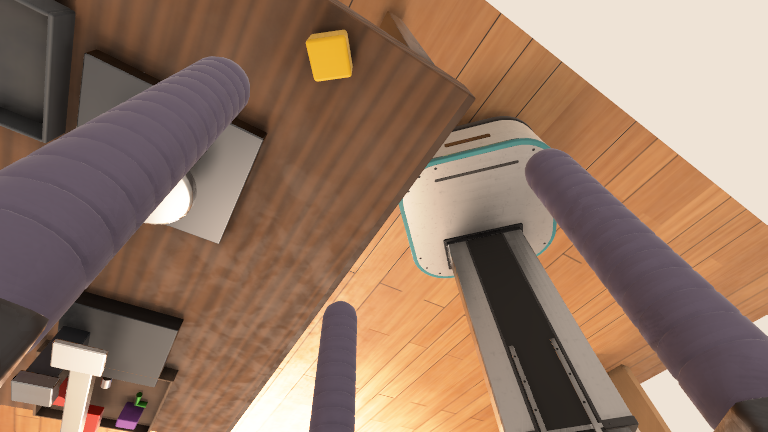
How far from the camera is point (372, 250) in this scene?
152.8 centimetres

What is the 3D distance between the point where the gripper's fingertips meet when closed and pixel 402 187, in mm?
273

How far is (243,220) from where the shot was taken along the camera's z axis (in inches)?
16.87

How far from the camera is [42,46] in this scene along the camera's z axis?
30.3cm

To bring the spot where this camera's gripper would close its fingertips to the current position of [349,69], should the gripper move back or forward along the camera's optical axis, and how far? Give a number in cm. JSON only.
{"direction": "forward", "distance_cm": 15.9}

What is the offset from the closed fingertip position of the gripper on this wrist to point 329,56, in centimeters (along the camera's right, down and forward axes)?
(-4.2, -12.9, 15.2)

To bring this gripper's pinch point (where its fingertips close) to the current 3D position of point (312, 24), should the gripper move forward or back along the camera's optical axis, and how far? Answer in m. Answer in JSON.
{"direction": "forward", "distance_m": 0.167}

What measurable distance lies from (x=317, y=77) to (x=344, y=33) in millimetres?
43

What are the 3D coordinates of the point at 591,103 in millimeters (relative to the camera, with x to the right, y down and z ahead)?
(713, -386, 1184)

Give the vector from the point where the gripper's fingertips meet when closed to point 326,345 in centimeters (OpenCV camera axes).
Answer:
(-2.1, 6.3, 0.9)

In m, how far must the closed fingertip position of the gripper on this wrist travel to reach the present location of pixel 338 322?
0.061

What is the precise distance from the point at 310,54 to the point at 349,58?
0.033m

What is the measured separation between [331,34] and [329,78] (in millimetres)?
35

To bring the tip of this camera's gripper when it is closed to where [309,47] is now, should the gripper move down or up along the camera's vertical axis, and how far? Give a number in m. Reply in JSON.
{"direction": "up", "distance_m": 0.134}

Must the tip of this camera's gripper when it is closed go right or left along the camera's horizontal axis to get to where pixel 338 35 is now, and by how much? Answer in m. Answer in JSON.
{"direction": "left", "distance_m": 0.034}

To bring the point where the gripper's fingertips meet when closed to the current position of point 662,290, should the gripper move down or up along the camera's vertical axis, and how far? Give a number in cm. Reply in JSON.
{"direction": "down", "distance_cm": 2.2}

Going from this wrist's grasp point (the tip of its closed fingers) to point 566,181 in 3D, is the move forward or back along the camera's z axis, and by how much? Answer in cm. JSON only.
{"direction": "back", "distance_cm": 3.3}

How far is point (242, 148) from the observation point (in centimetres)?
35.4

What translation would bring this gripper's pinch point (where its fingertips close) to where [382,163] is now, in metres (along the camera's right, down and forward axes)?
(0.002, -0.053, 0.251)

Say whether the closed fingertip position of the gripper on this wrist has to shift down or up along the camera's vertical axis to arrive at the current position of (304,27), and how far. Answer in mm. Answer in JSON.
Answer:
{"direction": "up", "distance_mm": 162}
